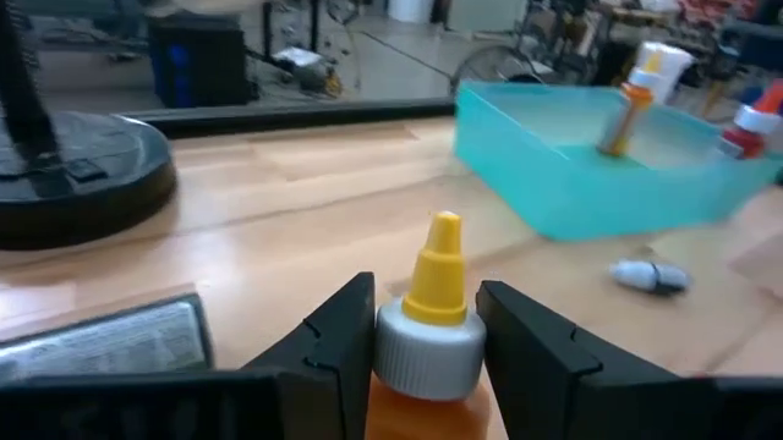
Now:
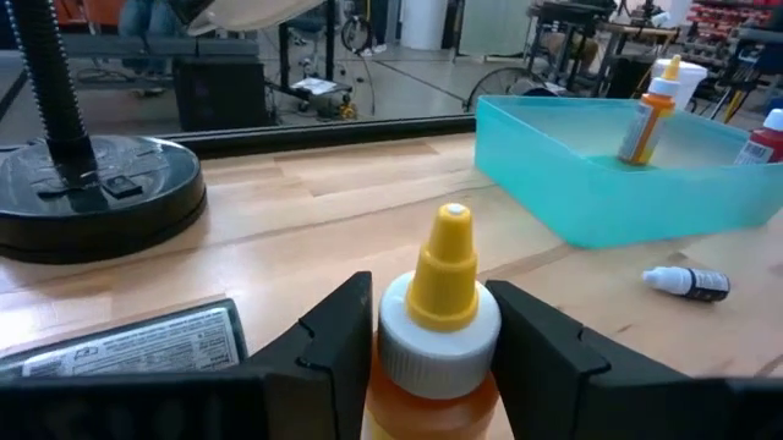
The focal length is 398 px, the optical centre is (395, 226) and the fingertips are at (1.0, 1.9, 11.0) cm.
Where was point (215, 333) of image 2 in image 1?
[180, 330]
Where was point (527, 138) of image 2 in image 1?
[507, 129]
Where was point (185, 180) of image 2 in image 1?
[154, 163]
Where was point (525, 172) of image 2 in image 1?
[502, 164]
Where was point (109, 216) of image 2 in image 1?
[73, 201]
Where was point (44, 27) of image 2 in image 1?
out of view
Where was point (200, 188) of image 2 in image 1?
[170, 172]
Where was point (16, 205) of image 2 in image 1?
out of view
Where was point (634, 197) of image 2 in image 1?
[606, 193]
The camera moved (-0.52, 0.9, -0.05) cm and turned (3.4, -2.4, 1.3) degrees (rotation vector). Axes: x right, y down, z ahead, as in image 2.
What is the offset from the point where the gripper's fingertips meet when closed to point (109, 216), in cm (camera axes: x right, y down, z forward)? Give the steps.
Match in image 1: (73, 201)
Lens distortion: small
Corrected for the turn = (73, 201) rotated by (-3.4, 2.4, -1.3) degrees = (100, 232)
Disparity in y = 232 − 216 = 16 px
Pixels from centre = 232 − 226 = 6 px
Depth = (focal length × move down − pixels from centre × move ahead) / disparity = (398 × 0.9 − 6 × (-0.05)) / 16 = (358.2 − (-0.3)) / 16 = 358.5 / 16 = 22.4 cm
Right of the camera ≈ -16.3 cm
Down from the camera ≈ -0.6 cm
Offset = (right, down, depth) − fingertips = (-16.3, -0.6, 22.4) − (1.0, 1.9, 11.0) = (-17.3, -2.5, 11.4) cm
Between the fingers? no
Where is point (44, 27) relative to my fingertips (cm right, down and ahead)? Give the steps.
Match in image 1: out of view, so can't triangulate
Estimated depth ≈ 22.0 cm
Right of the camera ≈ -19.6 cm
Down from the camera ≈ -11.2 cm
Offset = (right, down, depth) − fingertips = (-19.6, -11.2, 22.0) − (1.0, 1.9, 11.0) = (-20.6, -13.1, 11.0) cm
Between the fingers? no
